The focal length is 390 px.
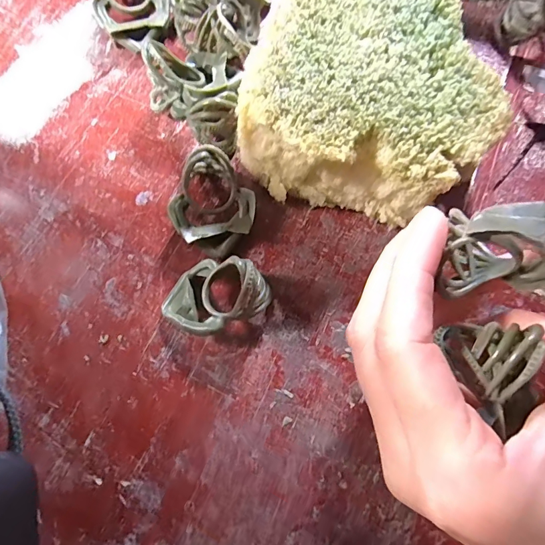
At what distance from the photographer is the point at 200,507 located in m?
0.14

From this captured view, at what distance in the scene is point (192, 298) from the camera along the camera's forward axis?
0.510ft

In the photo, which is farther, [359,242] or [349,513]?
[359,242]

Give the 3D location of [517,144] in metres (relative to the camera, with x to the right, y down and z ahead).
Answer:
(0.119, -0.062, 0.187)

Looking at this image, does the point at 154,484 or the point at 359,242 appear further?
the point at 359,242

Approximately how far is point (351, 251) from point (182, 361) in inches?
3.42

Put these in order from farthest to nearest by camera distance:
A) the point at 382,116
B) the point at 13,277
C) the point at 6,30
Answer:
the point at 6,30 → the point at 13,277 → the point at 382,116

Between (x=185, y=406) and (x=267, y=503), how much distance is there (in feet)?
0.16

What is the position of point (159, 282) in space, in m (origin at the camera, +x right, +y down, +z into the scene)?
(-0.049, 0.004, 0.166)

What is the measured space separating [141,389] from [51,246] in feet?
0.24

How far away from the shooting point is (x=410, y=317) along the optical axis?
0.346 ft

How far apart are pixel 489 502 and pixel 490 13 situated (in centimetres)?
23.4

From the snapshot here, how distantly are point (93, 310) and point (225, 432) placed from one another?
0.244ft

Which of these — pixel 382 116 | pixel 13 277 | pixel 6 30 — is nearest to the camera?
pixel 382 116

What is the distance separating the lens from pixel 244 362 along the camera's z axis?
15.9 centimetres

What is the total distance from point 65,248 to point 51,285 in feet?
0.06

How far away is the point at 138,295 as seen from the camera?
0.540ft

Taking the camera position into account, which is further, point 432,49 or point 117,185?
point 117,185

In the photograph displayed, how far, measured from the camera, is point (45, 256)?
6.59 inches

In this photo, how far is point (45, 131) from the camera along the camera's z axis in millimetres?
183

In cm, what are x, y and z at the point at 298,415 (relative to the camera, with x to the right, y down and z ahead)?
(1.1, 5.7, 15.4)

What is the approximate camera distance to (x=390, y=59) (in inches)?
5.84

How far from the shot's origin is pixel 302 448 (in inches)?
5.91
